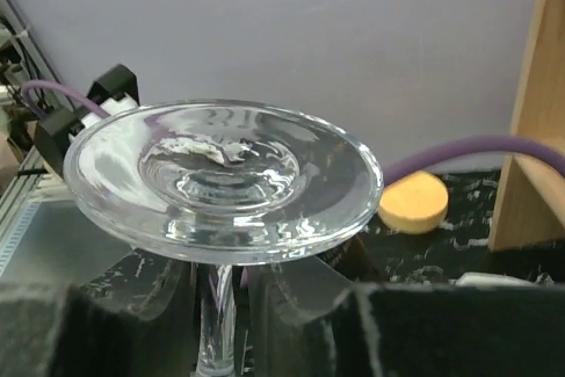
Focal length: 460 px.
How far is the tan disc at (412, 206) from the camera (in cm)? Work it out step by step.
Physical size: about 10.8 cm
Edge pixels: (384, 222), (445, 189)
Apparent size = sqrt((445 - 384)^2 + (222 - 189)^2) = 69 px
Distance from the camera = focal length * physical size / apparent size = 460 * 10.8 / 69 = 72.0 cm
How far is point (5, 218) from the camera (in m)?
1.005
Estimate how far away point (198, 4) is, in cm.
68.6
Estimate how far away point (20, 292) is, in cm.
3.5
